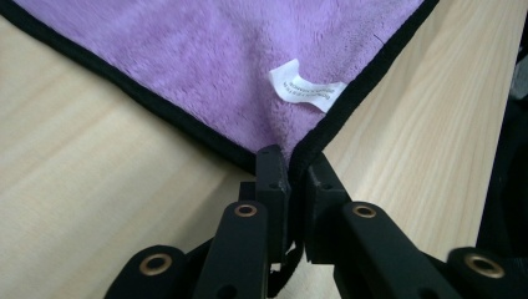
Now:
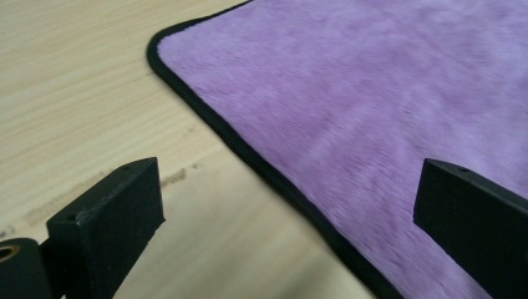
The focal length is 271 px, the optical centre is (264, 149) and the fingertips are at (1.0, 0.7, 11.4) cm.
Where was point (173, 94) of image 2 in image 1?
out of view
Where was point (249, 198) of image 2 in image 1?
[40, 72]
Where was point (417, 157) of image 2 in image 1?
[229, 23]
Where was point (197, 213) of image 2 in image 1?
out of view
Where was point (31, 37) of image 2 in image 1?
out of view
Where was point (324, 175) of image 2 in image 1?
[127, 39]
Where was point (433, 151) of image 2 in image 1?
[245, 18]
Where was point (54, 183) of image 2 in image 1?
out of view
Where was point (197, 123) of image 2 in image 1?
out of view
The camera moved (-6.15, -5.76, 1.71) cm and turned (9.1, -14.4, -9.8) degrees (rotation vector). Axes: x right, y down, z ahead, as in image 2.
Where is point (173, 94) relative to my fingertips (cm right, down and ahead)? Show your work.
In image 1: out of view, so can't triangulate
Depth by eye ~ 18.2 cm
Right of the camera = (x - centre x) * depth / focal length = (173 - 264) * 18.2 / 271 = -6.1 cm
Down from the camera = (y - centre y) * depth / focal length = (94 - 149) * 18.2 / 271 = -3.7 cm
Offset = (right, down, depth) - fingertips = (-6.1, -3.7, 18.2) - (1.0, 0.7, 11.4) = (-7.1, -4.4, 6.8) cm
Between the fingers? no
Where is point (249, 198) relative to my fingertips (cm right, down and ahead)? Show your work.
In image 1: (40, 72)
Lens distortion: small
Without the rotation = (40, 72) rotated by (-9.1, 14.4, 9.8) degrees = (151, 99)
Parallax in y = 99 - 198 = -99 px
Pixels from centre = 99 - 149 = -50 px
Depth = (focal length * move down - pixels from centre * move ahead) / parallax = (271 * (-5.76) - (-50) * 1.71) / (-99) = (-1560.96 - (-85.5)) / (-99) = -1475.46 / (-99) = 14.9 cm
Right of the camera = (x - centre x) * depth / focal length = (249 - 264) * 14.9 / 271 = -0.8 cm
Down from the camera = (y - centre y) * depth / focal length = (198 - 149) * 14.9 / 271 = 2.7 cm
Offset = (right, down, depth) - fingertips = (-0.8, 2.7, 14.9) - (1.0, 0.7, 11.4) = (-1.8, 2.0, 3.5) cm
Between the fingers? no
